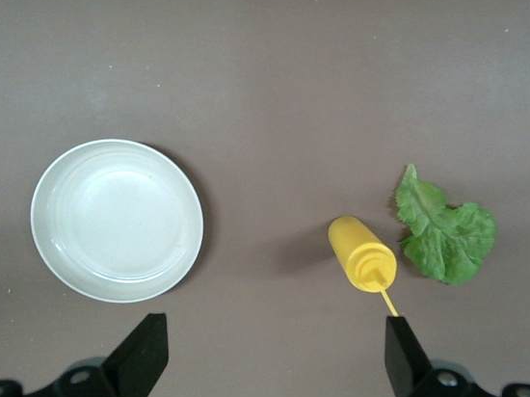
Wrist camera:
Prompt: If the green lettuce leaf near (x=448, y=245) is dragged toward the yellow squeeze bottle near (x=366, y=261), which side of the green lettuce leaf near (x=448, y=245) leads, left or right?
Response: left

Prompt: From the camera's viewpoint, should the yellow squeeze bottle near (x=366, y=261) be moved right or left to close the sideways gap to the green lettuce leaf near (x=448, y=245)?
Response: right

